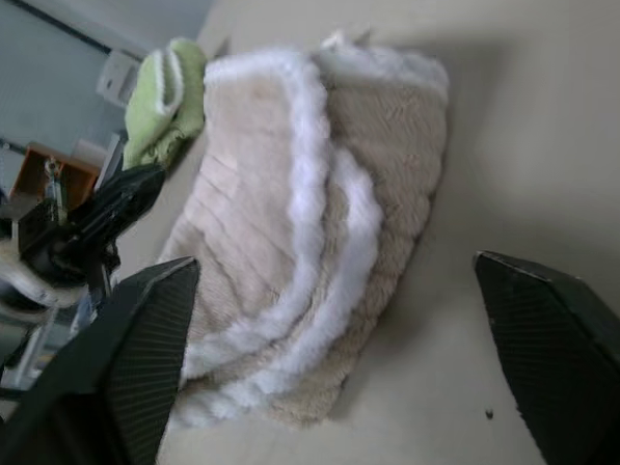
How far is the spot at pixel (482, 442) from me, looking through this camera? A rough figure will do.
~0.09 metres

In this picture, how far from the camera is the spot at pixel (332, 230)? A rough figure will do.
~0.12 metres

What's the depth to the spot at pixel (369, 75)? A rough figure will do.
~0.12 metres

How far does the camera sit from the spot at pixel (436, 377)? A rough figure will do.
~0.10 metres

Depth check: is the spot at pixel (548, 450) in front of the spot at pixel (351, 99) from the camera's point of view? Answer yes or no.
yes

